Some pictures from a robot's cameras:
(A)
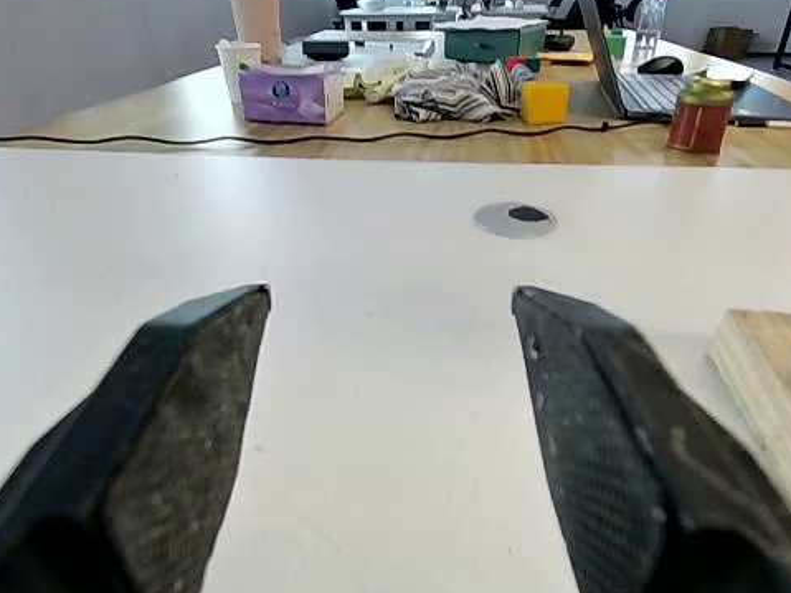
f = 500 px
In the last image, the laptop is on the right.
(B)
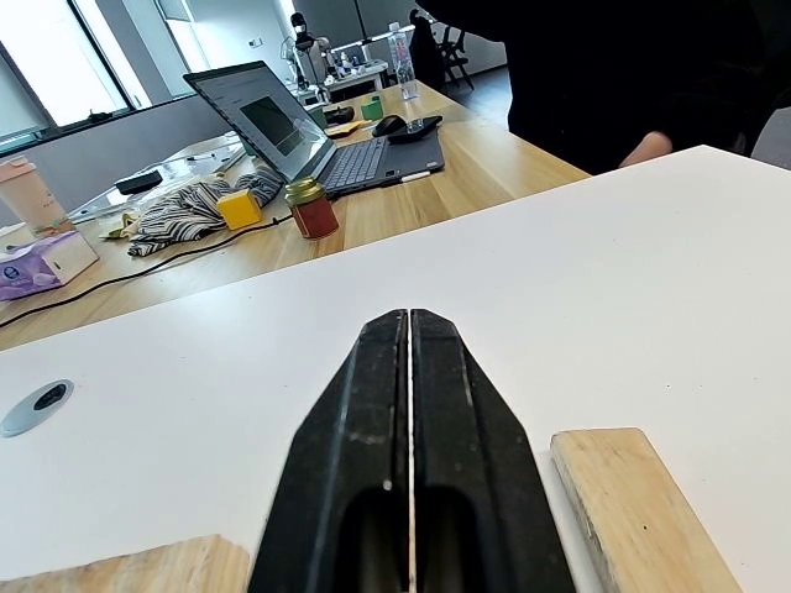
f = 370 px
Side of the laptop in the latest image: left.
